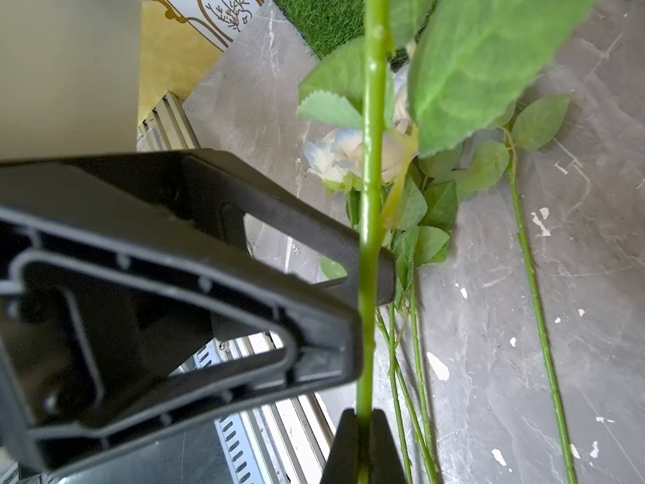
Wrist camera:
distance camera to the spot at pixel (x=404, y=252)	11.7 in
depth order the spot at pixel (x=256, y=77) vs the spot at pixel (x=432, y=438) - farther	The spot at pixel (x=256, y=77)
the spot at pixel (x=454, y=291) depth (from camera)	11.1 in
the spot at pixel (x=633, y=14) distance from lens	9.8 in
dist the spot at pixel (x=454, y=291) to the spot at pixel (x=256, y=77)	16.2 in
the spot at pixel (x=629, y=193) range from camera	8.9 in
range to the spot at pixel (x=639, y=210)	8.7 in
